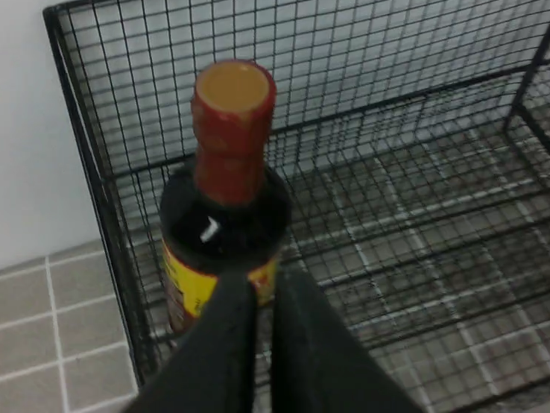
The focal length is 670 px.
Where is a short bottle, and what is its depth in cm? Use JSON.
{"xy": [226, 203], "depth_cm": 28.9}
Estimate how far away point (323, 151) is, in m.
0.572
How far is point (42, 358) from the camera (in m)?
0.482
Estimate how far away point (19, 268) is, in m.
0.524
